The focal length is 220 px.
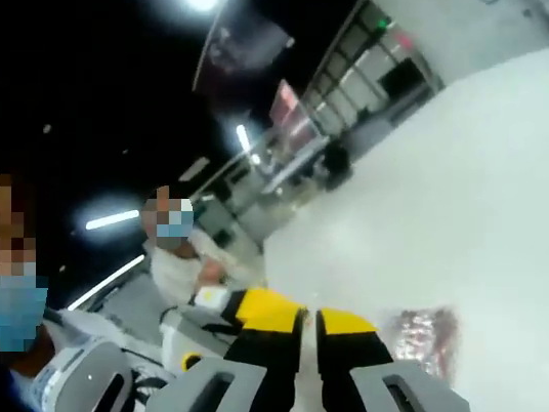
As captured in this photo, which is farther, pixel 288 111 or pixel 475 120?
pixel 288 111

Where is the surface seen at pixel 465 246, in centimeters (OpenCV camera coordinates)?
(17.1, 3.7, 13.9)

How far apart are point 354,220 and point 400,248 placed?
0.538 feet

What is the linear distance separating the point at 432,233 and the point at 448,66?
3.214m

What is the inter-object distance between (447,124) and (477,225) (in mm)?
419

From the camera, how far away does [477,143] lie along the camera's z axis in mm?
230

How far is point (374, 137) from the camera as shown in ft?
7.639

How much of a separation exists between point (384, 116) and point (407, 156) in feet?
6.524

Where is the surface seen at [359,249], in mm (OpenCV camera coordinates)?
(119, 62, 289)

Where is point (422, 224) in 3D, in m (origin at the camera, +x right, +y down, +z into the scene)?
(0.177, 0.023, 0.218)

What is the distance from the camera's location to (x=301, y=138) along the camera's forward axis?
78.4 cm

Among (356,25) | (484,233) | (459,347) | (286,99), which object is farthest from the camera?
(356,25)

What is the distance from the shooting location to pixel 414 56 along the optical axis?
2.096 meters

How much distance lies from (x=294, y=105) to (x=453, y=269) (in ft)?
2.254

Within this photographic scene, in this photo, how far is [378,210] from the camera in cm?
34.2

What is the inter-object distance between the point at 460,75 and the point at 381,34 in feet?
5.304

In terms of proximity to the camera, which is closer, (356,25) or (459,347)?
(459,347)

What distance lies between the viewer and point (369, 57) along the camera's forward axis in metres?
3.083

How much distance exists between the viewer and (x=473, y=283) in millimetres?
105

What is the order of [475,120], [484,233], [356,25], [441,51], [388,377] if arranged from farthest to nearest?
[356,25] → [441,51] → [475,120] → [484,233] → [388,377]

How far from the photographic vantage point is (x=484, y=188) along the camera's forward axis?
0.530 feet

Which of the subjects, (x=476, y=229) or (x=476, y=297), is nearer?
(x=476, y=297)

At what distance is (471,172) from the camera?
0.661 feet
